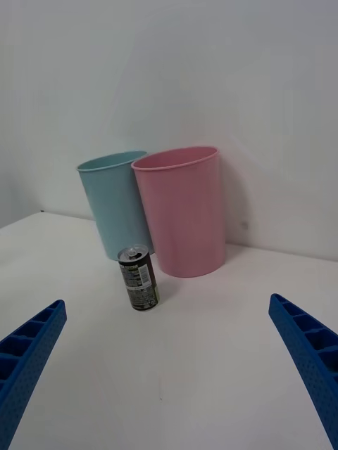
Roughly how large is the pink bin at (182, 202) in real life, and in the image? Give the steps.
Actual size ≈ 26.5 cm
Edge pixels: (174, 149), (188, 276)
Apparent size = √((188 - 174)² + (276 - 149)²) = 128 px
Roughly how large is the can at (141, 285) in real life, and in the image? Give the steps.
Actual size ≈ 10.9 cm
Edge pixels: (130, 247), (148, 308)
Apparent size = √((148 - 130)² + (308 - 247)²) = 64 px
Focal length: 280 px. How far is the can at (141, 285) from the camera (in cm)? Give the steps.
Depth = focal length × actual size / apparent size = 280 × 10.9 / 64 = 47.7 cm
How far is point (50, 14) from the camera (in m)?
0.658
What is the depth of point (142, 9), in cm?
51.8
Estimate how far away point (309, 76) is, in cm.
41.0
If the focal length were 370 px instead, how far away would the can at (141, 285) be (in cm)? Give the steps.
Depth = focal length × actual size / apparent size = 370 × 10.9 / 64 = 63.0 cm
